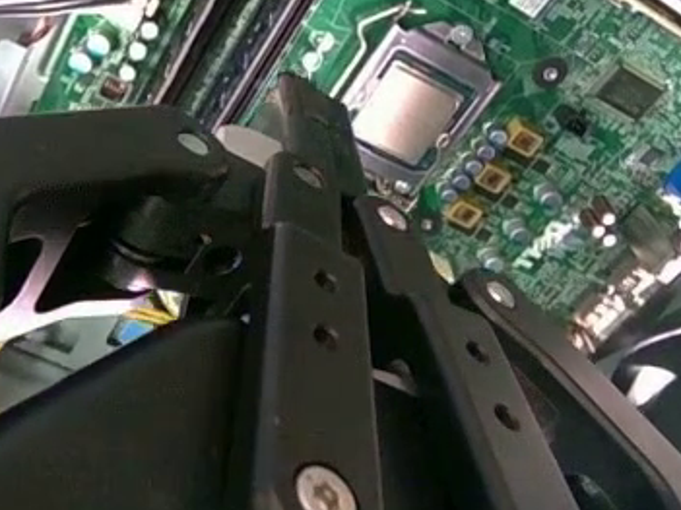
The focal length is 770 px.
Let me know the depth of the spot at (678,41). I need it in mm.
Roughly 274 mm.
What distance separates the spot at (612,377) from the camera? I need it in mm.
Roughly 290 mm.
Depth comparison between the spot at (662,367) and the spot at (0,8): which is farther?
The spot at (662,367).
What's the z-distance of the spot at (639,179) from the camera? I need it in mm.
Roughly 308 mm.
